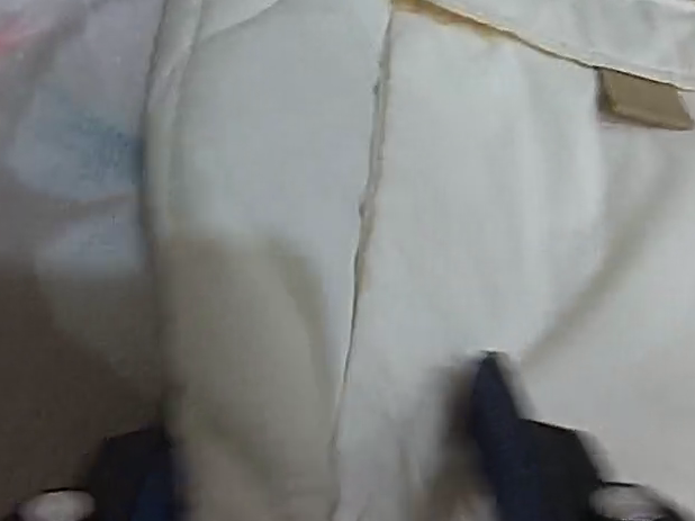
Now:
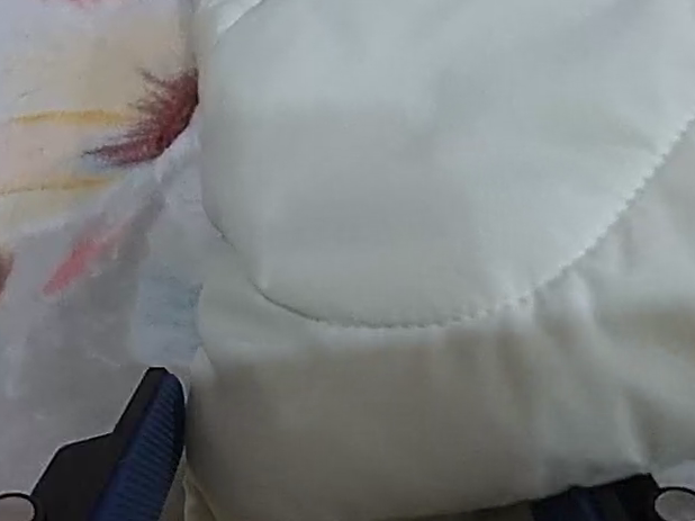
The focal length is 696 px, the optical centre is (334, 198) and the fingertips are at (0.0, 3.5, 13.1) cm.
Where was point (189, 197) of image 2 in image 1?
[112, 30]
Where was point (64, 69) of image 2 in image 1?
out of view
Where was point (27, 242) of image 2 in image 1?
out of view
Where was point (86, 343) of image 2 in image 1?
out of view
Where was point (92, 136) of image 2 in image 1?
out of view
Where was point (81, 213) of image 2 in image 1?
out of view
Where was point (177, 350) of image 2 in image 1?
[65, 176]
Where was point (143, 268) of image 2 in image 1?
[44, 81]
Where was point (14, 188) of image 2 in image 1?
out of view
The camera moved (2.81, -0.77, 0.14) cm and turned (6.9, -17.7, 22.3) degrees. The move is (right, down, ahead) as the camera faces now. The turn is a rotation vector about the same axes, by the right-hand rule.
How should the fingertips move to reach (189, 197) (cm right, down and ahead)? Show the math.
Same point in image 1: (112, 30)
Lens distortion: too large to triangulate
Depth by eye ≈ 19.0 cm
Right of the camera = (x − centre x) × depth / focal length = (189 − 334) × 19.0 / 696 = -4.0 cm
Down from the camera = (y − centre y) × depth / focal length = (197 − 198) × 19.0 / 696 = 0.0 cm
From the fingertips = (right, down, depth) − fingertips = (-4.0, 0.0, 19.0) − (0.0, 3.5, 13.1) = (-4.0, -3.5, 5.9) cm
Between the fingers? no
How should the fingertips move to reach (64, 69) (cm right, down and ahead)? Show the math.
Same point in image 1: out of view, so can't triangulate
Depth by eye ≈ 24.6 cm
Right of the camera ≈ -10.2 cm
Down from the camera ≈ -4.9 cm
From the fingertips = (right, down, depth) − fingertips = (-10.2, -4.9, 24.6) − (0.0, 3.5, 13.1) = (-10.2, -8.4, 11.5) cm
Between the fingers? no
